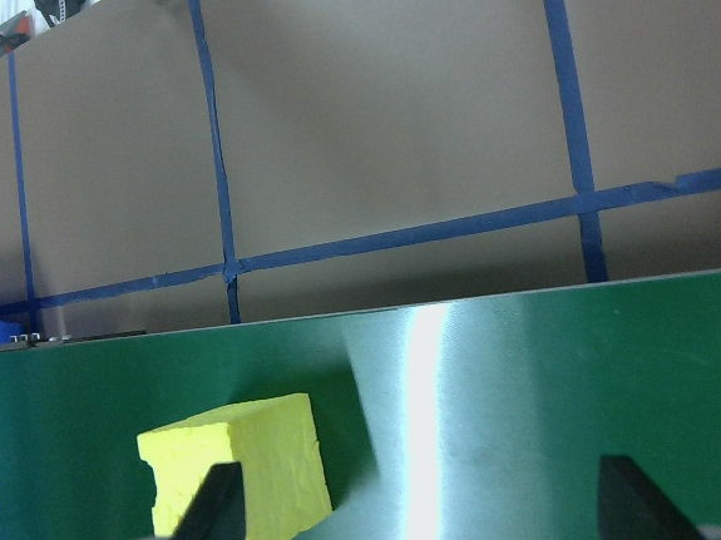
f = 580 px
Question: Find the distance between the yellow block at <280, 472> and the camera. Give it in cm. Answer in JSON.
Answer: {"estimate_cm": 26.7}

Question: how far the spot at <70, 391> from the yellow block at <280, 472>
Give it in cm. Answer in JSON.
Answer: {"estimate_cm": 20.2}

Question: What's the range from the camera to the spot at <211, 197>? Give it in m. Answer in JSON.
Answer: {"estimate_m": 0.417}

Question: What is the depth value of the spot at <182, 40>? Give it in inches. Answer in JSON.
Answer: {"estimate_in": 16.9}

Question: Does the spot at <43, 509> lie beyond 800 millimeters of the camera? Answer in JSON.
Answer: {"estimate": false}

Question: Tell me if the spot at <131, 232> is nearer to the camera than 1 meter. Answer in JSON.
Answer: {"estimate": true}

